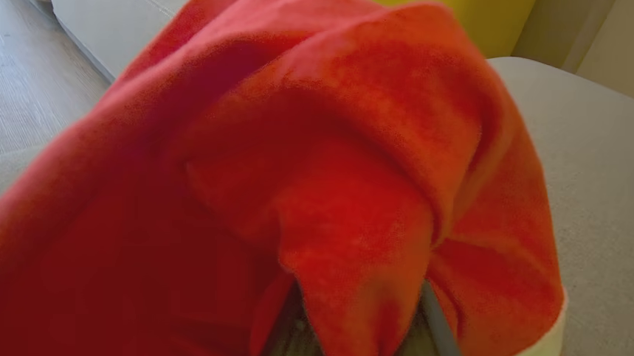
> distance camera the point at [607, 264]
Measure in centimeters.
25.1 cm.
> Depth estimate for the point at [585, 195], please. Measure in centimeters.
31.6 cm.
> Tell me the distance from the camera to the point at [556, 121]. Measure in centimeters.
44.5 cm.
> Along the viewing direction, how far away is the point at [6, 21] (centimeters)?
136.3 cm.
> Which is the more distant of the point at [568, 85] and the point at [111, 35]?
The point at [111, 35].
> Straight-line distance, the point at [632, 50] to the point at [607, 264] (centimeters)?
109.7 cm.
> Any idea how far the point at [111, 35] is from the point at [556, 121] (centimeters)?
93.7 cm.
